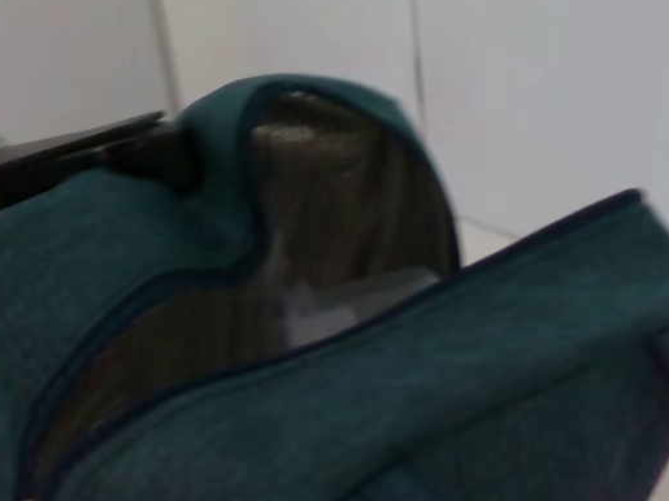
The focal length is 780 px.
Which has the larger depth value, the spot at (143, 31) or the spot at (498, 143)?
The spot at (143, 31), by depth.
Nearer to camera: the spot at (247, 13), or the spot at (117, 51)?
The spot at (247, 13).
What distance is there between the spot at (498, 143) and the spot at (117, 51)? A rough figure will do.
Best guess: 914 mm.
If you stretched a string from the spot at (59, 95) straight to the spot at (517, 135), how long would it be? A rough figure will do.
That's roughly 957 mm.
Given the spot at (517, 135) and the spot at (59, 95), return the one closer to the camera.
The spot at (517, 135) is the nearer one.
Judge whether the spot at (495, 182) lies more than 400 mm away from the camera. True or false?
true
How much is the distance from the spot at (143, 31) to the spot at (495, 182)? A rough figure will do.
Somewhere around 907 mm.
